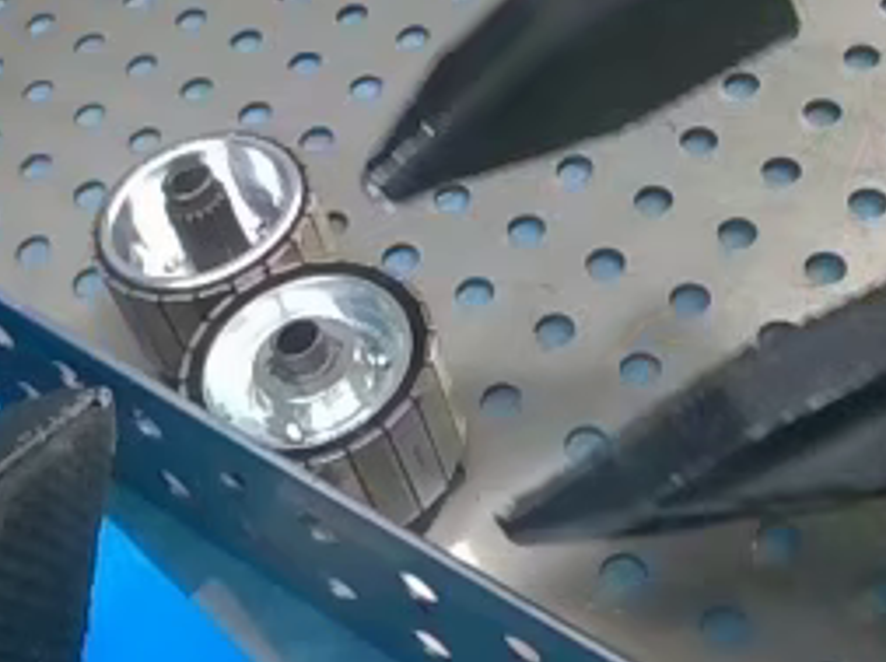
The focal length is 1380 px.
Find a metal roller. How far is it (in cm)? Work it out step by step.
Pixel: (316, 359)
Endpoints: (227, 305), (461, 438)
Size in the image = sqrt((461 - 227)^2 + (438 - 305)^2) = 269 px
Physical size: about 3.7 cm
Depth = focal length * physical size / size in the image = 1380 * 3.7 / 269 = 19.0 cm
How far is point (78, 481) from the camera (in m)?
0.095
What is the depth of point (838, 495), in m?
0.123
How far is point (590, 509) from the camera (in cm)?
13.1
